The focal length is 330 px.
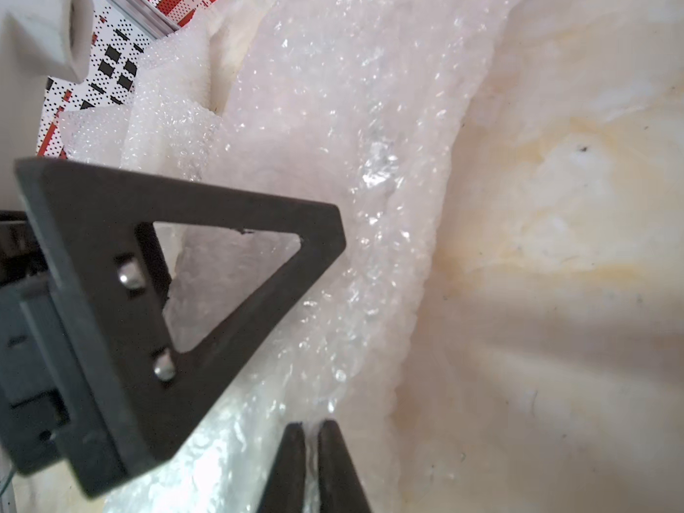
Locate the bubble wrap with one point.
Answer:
[342,143]

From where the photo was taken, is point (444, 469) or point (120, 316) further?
point (444, 469)

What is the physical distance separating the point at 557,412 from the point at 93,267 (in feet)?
0.470

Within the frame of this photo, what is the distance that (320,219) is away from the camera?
10.8cm

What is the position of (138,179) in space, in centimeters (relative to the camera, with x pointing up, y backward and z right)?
(1.6, -7.0, -4.6)

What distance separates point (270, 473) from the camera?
2.83 inches

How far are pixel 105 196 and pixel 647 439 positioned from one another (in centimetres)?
15.8

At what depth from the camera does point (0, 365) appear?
2.62 inches

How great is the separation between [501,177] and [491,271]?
0.041 m

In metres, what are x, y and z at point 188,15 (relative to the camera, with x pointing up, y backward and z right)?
(0.437, -0.616, -0.301)

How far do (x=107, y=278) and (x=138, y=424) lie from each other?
31 millimetres

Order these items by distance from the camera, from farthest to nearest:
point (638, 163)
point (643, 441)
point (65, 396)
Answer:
point (638, 163) > point (643, 441) > point (65, 396)

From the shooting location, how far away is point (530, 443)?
119 mm

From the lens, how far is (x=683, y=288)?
0.366ft

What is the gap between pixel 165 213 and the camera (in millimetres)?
74

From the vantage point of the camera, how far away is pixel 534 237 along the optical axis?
0.138m

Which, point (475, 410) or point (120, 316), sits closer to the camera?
point (120, 316)

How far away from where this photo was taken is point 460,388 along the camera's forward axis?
0.136 m
